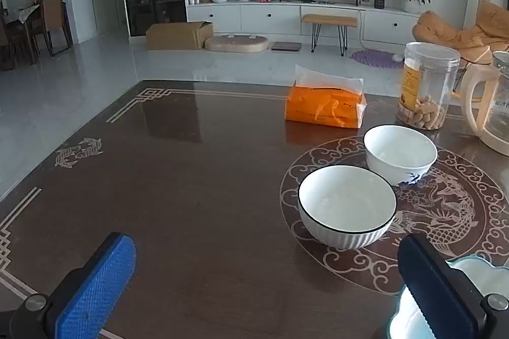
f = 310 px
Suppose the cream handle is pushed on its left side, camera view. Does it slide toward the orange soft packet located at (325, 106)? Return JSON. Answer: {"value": "no"}
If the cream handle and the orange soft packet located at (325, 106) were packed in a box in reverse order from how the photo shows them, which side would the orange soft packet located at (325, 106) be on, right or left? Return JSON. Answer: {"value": "right"}
